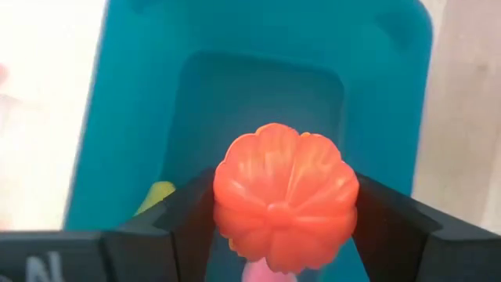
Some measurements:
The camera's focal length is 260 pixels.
Q: Which horizontal and vertical shift centers the end effector on the orange pumpkin located at column 286, row 183?
A: right: 0.2 centimeters and up: 1.3 centimeters
Q: Does the extended centerline of the gripper come within 4 centimeters of the shallow teal-blue plastic container located at column 218, row 66? Reply YES or NO.
A: NO
Q: How far does the hand need to go straight ahead to be even with the shallow teal-blue plastic container located at column 218, row 66?
A: 7.7 centimeters
